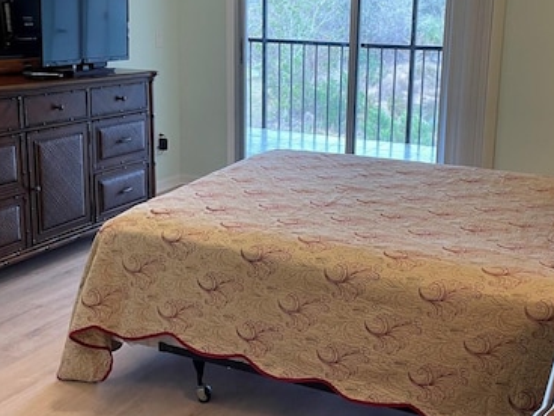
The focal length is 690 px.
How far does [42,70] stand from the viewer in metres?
3.99

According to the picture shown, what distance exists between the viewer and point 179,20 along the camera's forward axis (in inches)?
204

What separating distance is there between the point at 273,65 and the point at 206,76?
519 mm

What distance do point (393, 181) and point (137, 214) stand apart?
1.12m

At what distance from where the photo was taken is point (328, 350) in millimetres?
2122

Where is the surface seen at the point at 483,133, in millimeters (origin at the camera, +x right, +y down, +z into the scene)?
(1317, -473, 4330)

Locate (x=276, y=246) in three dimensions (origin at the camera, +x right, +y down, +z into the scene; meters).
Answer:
(0.00, 0.12, 2.19)

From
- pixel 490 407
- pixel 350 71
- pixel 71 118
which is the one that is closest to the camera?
pixel 490 407

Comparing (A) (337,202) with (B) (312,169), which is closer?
(A) (337,202)

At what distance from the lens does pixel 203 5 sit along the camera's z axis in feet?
16.7

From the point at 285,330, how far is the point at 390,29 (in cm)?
301

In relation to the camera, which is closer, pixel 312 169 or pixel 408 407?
pixel 408 407

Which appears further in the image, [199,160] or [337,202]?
[199,160]

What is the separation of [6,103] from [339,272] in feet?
6.65

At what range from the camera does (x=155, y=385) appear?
2.61 m

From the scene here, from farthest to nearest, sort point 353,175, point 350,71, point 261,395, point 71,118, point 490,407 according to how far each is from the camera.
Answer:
point 350,71
point 71,118
point 353,175
point 261,395
point 490,407

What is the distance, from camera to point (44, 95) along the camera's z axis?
3498 millimetres

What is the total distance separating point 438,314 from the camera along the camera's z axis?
1943 millimetres

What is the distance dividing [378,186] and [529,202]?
61 cm

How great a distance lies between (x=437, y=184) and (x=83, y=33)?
2.25 metres

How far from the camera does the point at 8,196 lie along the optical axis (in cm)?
340

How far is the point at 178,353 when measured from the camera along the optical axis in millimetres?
2409

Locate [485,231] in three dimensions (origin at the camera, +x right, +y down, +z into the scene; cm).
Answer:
(70, 8, 229)
